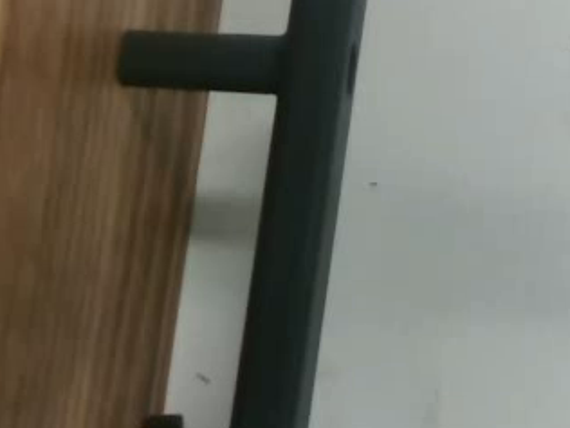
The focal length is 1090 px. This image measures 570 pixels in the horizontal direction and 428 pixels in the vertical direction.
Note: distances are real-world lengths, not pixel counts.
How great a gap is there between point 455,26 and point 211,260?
0.097 m

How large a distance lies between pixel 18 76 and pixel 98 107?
0.120 feet

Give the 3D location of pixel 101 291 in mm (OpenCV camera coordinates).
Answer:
(-45, 19, 265)

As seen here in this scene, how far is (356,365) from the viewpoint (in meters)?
0.304

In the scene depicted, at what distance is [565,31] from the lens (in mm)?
306

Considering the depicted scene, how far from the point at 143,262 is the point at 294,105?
2.84 inches

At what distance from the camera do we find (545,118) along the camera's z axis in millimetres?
303

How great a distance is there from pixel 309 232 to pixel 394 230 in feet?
0.254

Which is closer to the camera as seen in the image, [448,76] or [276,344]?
[276,344]

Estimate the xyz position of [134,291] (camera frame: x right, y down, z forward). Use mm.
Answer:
(-40, 20, 285)

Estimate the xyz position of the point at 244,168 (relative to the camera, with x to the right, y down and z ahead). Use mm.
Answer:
(-12, -13, 325)

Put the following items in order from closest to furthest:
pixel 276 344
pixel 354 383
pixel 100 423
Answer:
pixel 276 344 < pixel 100 423 < pixel 354 383

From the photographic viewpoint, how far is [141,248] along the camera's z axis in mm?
287

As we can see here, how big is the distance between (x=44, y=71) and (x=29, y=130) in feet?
0.044

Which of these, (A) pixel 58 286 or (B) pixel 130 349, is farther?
(B) pixel 130 349

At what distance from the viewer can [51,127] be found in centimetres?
23.4

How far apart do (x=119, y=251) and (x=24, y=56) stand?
6.8 cm

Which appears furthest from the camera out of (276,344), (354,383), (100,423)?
(354,383)

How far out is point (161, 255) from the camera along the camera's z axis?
0.302 meters

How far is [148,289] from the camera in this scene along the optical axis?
29.4 centimetres

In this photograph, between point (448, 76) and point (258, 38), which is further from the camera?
point (448, 76)

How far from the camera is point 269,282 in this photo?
0.772 ft

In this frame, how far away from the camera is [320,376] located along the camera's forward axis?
306 mm
